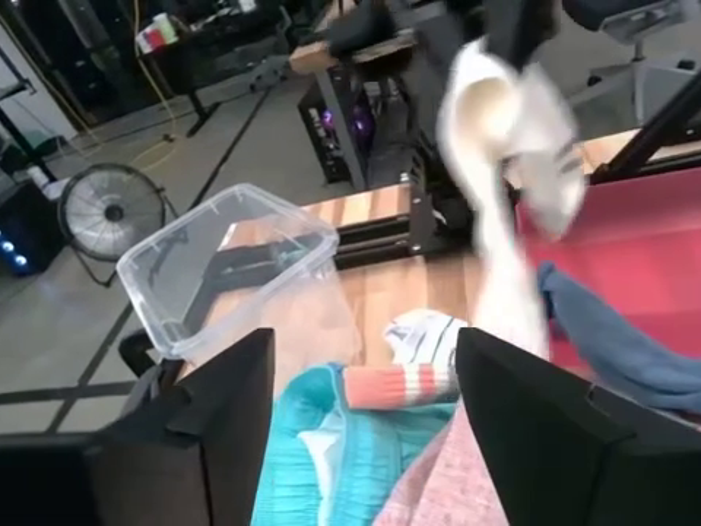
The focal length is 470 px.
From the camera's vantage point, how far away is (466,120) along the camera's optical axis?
9.64 inches

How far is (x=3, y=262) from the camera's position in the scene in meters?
3.092

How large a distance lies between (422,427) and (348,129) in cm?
176.6

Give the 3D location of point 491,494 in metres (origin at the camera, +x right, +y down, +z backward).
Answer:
(0.078, 0.128, -0.263)

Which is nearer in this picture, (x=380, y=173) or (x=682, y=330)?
(x=682, y=330)

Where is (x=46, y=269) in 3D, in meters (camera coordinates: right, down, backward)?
(-2.096, 0.045, -3.142)

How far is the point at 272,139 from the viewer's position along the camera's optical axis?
11.380ft

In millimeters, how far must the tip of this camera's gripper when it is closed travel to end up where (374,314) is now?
453

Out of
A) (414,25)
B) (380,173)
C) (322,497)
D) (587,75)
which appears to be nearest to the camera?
(414,25)

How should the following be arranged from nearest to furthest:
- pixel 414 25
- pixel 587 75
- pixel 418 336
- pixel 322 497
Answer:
pixel 414 25 → pixel 322 497 → pixel 418 336 → pixel 587 75

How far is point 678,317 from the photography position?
42.2 centimetres

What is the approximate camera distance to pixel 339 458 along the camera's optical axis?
12.89 inches

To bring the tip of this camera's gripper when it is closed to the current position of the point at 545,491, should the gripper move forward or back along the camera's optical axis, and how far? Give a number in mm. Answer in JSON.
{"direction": "back", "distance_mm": 36}

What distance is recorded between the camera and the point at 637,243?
501 mm

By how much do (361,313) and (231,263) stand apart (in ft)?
0.633

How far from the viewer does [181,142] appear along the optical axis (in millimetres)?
4185

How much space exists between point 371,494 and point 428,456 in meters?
0.045

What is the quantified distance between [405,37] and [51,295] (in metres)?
3.175

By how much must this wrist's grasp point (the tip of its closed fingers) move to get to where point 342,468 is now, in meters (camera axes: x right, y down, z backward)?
(-0.011, 0.119, -0.210)

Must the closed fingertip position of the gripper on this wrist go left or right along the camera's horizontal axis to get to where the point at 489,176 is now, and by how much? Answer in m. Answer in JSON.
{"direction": "right", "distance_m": 0.067}

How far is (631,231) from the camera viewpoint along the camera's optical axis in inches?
20.02

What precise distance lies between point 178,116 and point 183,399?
5.283 meters

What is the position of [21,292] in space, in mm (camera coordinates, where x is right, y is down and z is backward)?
(-2174, 198, -3001)

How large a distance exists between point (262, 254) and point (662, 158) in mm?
515

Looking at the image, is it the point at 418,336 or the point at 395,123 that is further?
the point at 395,123

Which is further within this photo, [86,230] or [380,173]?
[86,230]

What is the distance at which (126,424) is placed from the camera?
6.1 centimetres
